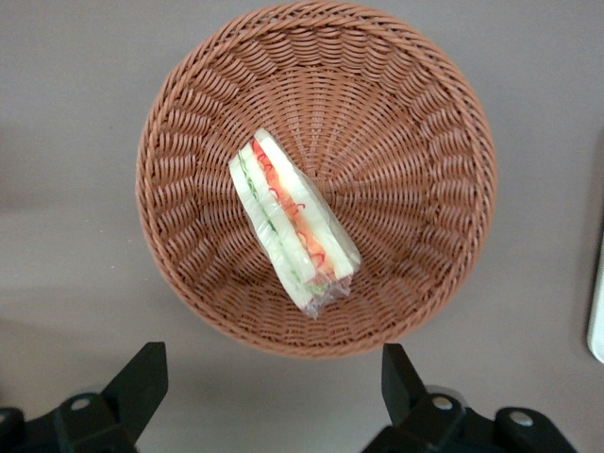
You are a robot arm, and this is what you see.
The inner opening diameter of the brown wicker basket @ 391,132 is 27.3 cm.
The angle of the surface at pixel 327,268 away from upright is 65°.
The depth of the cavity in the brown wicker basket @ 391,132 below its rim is 4.3 cm.
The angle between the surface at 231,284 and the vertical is 30°.
